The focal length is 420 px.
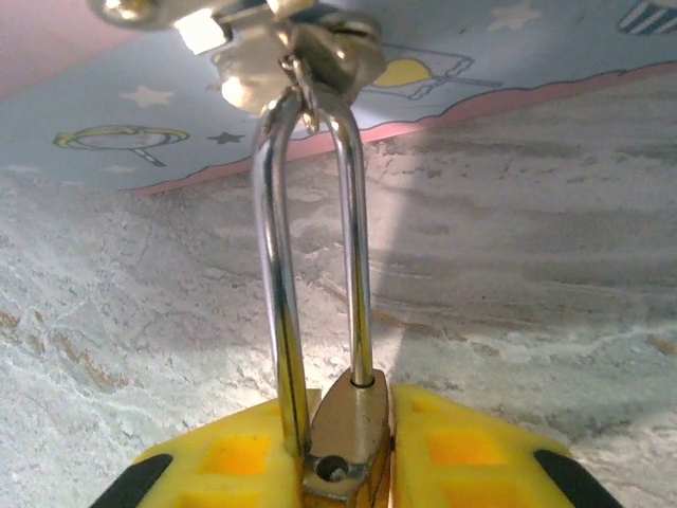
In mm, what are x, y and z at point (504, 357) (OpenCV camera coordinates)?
(36, 22, 88)

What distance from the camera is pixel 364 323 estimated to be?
0.249 ft

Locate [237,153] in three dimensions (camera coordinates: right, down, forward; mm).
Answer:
(-24, -24, 100)

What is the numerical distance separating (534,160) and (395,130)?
31 mm

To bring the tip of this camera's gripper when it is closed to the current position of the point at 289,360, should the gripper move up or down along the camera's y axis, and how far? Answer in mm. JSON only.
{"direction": "up", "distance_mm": 19}

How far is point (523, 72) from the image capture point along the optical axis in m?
0.07

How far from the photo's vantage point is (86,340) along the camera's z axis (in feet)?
0.44

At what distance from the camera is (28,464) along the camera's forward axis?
0.473ft

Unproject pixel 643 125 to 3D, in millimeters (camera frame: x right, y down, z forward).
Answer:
(59, -25, 79)

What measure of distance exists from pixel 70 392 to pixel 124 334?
0.03m

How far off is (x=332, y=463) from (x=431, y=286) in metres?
0.04

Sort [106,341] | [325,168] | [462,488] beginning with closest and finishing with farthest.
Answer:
[462,488]
[325,168]
[106,341]

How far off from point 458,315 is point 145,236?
94mm

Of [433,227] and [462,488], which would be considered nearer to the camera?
[462,488]

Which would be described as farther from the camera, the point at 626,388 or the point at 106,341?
the point at 106,341

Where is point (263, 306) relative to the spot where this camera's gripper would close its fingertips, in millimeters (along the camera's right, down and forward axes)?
(-21, -21, 17)

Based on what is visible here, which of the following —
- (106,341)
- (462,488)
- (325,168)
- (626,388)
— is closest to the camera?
(462,488)

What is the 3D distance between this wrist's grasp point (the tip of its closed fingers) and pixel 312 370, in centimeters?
1.5

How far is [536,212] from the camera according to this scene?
0.09 meters

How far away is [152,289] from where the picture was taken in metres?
0.12

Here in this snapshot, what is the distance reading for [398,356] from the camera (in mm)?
96

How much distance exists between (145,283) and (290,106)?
92 mm

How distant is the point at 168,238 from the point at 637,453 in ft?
0.41

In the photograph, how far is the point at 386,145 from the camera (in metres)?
0.10

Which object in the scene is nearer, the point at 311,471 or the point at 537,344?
the point at 311,471

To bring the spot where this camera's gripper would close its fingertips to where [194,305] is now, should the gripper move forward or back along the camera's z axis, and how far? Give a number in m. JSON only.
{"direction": "forward", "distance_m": 0.025}

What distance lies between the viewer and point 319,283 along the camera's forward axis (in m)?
0.10
